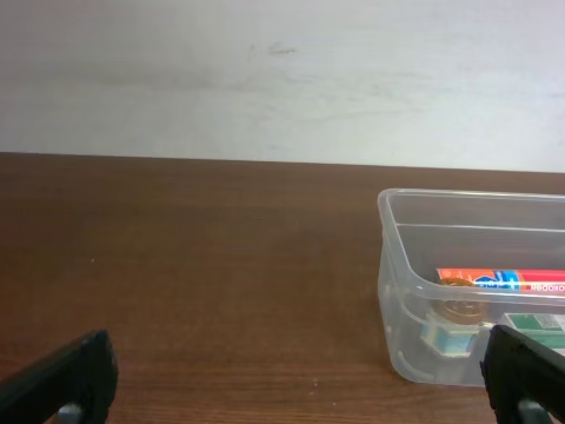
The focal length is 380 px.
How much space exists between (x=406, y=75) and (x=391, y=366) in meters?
0.425

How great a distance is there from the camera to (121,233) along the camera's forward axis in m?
0.445

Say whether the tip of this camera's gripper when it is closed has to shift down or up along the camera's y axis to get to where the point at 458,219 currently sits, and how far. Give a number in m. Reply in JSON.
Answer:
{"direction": "up", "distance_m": 0.027}

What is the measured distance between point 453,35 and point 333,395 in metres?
0.496

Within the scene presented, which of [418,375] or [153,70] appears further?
[153,70]

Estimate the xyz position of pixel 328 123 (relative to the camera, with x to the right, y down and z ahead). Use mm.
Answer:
(73, -138, 593)

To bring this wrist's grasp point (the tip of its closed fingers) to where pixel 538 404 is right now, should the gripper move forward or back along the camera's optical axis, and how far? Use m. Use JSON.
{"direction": "back", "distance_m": 0.022}

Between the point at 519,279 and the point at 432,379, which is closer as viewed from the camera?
the point at 432,379

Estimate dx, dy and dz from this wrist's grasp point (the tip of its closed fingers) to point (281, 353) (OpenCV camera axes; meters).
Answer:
(-0.005, 0.076, 0.202)

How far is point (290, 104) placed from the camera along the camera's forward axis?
0.584 m

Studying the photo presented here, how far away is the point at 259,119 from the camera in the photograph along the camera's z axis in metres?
0.599

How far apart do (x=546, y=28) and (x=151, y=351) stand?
0.624 metres

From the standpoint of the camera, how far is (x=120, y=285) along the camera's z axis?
368 millimetres

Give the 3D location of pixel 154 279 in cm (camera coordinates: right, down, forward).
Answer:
(-12.2, 6.5, 37.4)

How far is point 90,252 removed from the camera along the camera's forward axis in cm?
41.4

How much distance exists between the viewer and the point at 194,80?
0.578 metres

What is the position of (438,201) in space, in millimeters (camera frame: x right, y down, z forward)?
(138, -9, 330)

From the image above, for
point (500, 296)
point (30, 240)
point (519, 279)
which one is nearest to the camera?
point (500, 296)

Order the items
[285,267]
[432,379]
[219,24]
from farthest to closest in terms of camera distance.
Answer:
1. [219,24]
2. [285,267]
3. [432,379]

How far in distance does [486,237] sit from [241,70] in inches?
15.99

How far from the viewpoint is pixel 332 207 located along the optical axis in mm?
497

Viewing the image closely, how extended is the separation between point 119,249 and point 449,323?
338mm

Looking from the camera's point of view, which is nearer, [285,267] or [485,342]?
[485,342]

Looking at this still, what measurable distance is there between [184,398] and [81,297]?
15.4cm

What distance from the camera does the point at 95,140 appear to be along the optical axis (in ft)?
2.091

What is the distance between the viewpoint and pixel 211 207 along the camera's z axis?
497mm

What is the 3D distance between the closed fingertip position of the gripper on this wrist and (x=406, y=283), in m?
0.150
